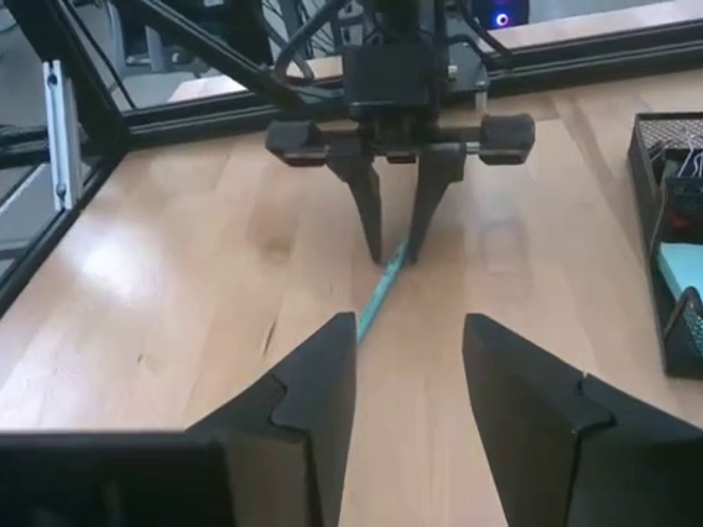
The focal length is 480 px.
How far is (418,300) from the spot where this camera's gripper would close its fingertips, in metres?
0.19

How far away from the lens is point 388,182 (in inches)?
15.67

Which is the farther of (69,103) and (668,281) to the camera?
(69,103)

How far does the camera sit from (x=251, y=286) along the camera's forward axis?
1.116 ft

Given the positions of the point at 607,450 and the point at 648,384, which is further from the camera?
the point at 648,384

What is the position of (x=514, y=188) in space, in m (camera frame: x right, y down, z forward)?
(0.126, -0.058, 0.360)

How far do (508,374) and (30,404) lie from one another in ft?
1.08

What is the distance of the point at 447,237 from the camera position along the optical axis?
335 millimetres

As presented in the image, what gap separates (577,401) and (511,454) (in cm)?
2.0

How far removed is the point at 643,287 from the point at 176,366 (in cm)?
28.8

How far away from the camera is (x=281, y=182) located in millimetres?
429

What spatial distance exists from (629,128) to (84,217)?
0.50 meters

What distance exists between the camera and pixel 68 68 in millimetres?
481

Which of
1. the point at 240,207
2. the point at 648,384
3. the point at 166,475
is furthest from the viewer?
the point at 240,207

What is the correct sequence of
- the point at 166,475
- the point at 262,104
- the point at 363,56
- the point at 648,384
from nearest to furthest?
the point at 166,475 → the point at 648,384 → the point at 363,56 → the point at 262,104

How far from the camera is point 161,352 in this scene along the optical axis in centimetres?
31.2

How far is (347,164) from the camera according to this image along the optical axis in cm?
32.9

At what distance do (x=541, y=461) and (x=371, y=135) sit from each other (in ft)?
0.96

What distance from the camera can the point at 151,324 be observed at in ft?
1.09

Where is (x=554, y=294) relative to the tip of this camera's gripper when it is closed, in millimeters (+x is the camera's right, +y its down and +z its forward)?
(108, 1, 173)

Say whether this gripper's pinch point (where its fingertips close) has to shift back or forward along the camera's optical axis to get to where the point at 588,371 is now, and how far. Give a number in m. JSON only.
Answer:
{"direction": "forward", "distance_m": 0.133}

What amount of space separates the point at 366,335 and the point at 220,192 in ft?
0.74

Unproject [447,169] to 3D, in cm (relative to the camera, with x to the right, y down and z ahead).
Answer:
(6.6, -6.5, 32.2)

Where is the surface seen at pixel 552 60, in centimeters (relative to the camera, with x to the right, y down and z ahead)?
(20.5, -20.6, 47.0)

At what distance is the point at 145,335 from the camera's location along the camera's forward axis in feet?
1.07

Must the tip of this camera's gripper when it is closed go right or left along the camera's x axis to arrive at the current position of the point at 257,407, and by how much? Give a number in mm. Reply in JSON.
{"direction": "left", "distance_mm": 28}

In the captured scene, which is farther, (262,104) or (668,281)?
(262,104)
